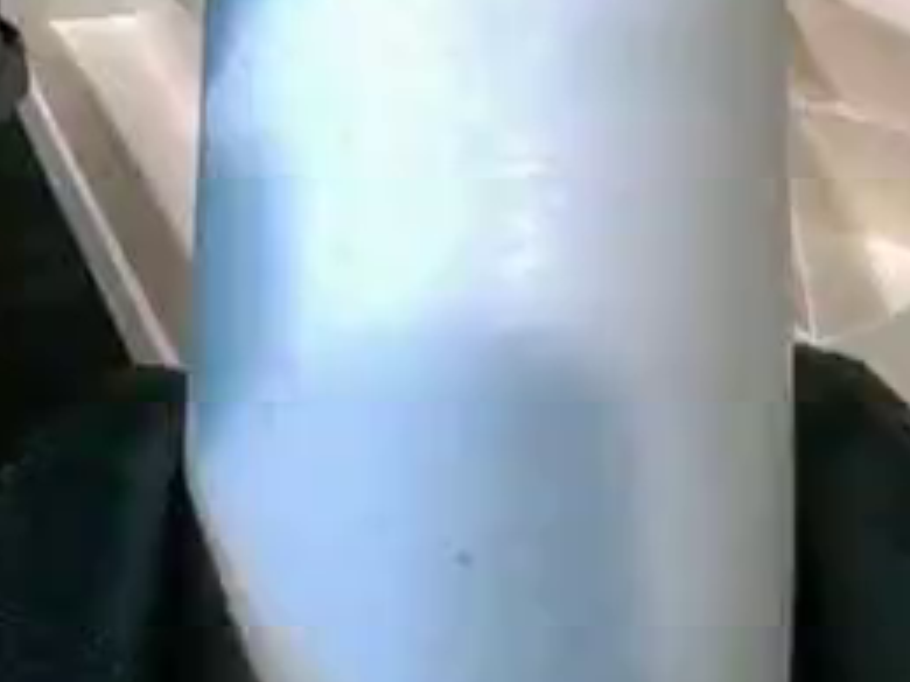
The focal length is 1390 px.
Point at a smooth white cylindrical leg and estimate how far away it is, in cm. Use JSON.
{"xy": [488, 431], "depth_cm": 7.5}
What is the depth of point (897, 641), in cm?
7.3
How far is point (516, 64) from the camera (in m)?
0.078
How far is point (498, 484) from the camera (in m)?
0.075
